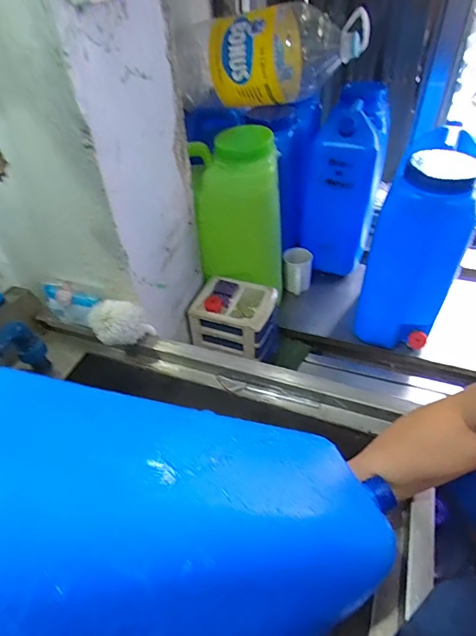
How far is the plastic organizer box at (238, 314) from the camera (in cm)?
91.0
